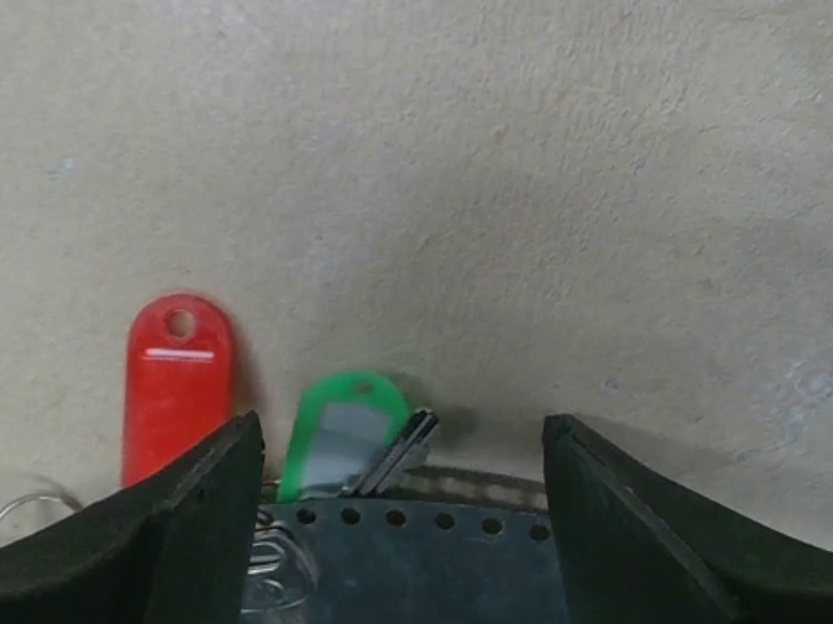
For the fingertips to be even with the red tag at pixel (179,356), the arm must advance 0.015 m.
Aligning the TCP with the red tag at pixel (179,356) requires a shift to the left.
